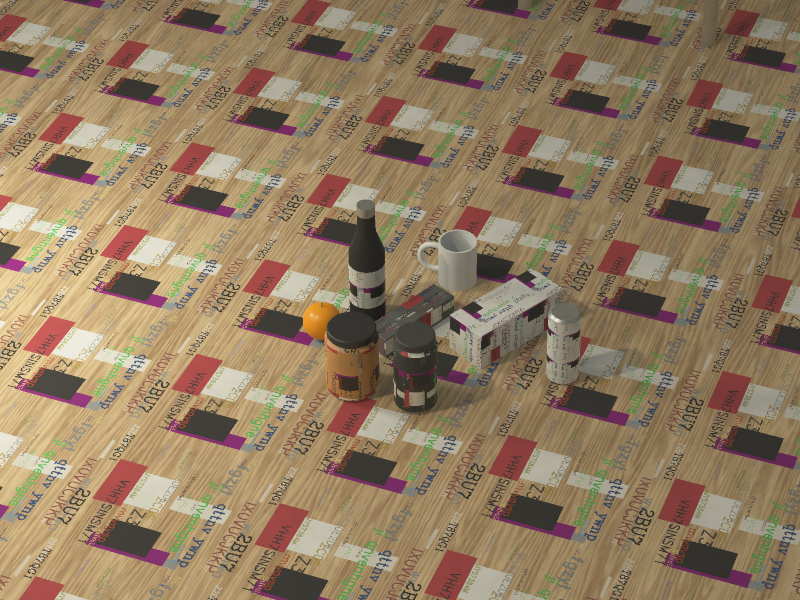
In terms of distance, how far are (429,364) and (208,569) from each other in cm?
48.8

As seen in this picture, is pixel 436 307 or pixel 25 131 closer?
pixel 436 307

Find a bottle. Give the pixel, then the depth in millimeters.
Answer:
[367, 265], 3711 millimeters

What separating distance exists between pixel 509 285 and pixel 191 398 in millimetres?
558

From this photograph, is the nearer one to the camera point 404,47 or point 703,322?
point 703,322

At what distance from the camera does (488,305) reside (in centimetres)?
372.4

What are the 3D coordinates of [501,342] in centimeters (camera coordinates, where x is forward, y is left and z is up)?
(371.0, -16.5, -6.9)

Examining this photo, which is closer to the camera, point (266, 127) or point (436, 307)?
point (436, 307)

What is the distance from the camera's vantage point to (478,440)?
3574 mm

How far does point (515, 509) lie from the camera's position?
135.92 inches

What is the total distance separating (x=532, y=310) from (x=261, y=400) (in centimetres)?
46.8

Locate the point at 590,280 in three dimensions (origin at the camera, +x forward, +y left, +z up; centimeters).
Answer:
(388.6, -32.5, 3.3)

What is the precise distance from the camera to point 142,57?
444.1 centimetres

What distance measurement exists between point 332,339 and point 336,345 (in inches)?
0.45

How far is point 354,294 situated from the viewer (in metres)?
3.760

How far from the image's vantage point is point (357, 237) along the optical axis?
12.139 ft

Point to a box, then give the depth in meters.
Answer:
[414,310], 3.765 meters

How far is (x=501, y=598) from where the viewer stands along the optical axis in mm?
3309

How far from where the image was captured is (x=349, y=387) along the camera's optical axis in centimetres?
362.3
